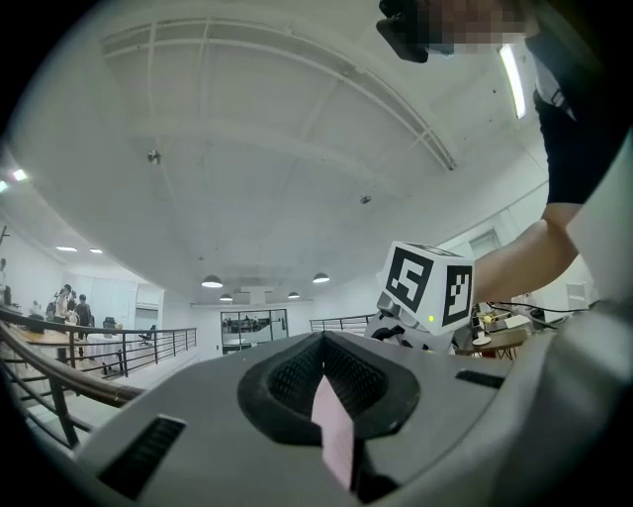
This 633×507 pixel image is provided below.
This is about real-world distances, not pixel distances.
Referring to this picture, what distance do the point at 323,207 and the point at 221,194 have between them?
2.24 meters

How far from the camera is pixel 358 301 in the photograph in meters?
5.04

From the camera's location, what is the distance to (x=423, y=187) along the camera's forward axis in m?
2.85

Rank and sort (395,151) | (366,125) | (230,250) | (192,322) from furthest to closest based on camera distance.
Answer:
(192,322), (230,250), (395,151), (366,125)

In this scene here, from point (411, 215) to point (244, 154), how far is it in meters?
3.63

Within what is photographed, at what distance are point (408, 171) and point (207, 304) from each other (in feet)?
27.89

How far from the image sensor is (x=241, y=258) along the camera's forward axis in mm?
4636

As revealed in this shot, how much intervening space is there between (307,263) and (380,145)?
14.685ft

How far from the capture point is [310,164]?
7.814 feet

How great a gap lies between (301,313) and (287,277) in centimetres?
238.3

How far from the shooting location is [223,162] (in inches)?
79.00

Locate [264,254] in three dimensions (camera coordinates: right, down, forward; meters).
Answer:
(-1.734, -0.013, 4.714)

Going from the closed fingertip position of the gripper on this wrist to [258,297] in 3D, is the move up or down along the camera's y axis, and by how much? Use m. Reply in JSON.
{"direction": "down", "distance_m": 1.708}

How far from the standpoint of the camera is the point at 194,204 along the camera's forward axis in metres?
2.57

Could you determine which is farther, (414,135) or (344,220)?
(344,220)

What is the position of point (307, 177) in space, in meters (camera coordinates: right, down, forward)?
(-0.202, -1.466, 2.632)

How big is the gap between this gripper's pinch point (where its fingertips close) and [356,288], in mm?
5366

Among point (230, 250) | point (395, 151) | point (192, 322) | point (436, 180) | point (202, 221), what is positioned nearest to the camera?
point (395, 151)

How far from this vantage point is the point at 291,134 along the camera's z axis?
181.0 cm

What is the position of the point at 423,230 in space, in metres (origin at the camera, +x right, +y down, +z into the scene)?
(2.365, -0.563, 2.914)

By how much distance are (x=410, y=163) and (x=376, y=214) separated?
1.66 metres

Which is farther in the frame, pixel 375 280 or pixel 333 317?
pixel 333 317

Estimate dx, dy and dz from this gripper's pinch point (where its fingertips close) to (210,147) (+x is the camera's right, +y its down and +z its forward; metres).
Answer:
(-1.648, -1.707, 1.578)

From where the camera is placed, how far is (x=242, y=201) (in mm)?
2858

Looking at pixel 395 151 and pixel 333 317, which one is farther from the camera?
pixel 333 317

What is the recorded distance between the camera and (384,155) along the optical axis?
7.443 feet

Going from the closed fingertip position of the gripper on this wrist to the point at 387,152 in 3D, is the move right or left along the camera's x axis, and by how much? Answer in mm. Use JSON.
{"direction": "right", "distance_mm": 1216}
